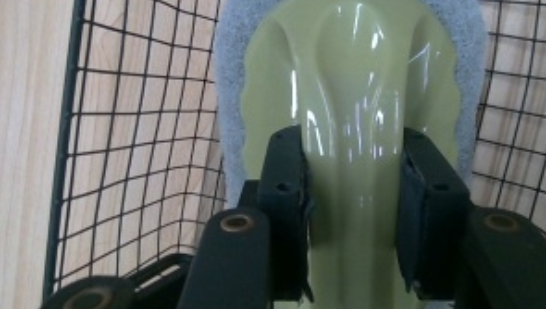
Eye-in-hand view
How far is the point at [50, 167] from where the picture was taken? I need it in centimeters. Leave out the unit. 23.3
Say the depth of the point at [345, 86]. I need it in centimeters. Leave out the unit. 8.5
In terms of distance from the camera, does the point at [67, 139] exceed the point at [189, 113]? nope
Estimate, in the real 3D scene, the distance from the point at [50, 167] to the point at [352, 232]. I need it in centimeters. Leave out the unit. 20.3
